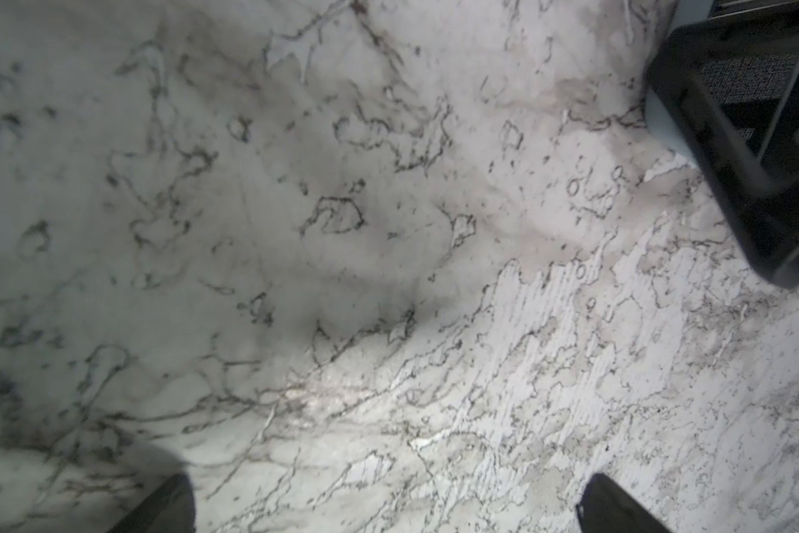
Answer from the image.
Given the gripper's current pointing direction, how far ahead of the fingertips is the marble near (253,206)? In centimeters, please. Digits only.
2.4
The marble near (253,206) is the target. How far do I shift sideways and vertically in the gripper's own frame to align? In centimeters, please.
2.8 to the left; 6.1 up
